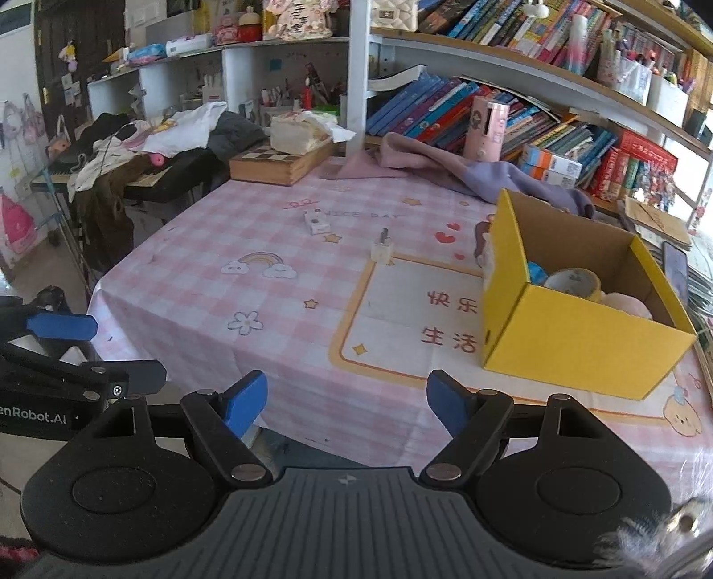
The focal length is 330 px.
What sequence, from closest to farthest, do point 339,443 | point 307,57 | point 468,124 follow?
1. point 339,443
2. point 468,124
3. point 307,57

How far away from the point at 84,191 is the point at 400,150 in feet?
2.664

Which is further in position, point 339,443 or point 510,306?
point 339,443

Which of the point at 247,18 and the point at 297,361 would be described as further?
the point at 247,18

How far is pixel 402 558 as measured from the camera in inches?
1.39

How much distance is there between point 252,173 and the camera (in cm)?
62.8

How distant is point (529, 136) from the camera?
646 millimetres

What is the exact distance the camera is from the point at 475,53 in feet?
1.881

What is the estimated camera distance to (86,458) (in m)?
0.048

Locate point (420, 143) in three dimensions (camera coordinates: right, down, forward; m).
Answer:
(0.162, -0.326, 0.645)

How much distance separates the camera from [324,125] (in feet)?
1.840

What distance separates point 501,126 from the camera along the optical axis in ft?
1.986

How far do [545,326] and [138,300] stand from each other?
46.3 centimetres

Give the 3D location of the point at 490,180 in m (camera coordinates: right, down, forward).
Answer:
(0.292, -0.232, 0.594)

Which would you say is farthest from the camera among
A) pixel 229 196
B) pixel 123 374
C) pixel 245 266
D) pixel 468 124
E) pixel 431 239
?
pixel 468 124

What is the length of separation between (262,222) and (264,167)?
0.165 meters

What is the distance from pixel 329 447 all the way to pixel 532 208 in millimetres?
424

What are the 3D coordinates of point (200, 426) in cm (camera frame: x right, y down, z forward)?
(-3.3, 3.0, 6.8)

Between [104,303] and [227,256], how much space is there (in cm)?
21.0

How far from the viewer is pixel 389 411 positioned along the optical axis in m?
0.303

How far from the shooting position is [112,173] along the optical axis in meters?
0.644

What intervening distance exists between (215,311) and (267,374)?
0.330ft

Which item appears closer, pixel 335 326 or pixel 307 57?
pixel 335 326
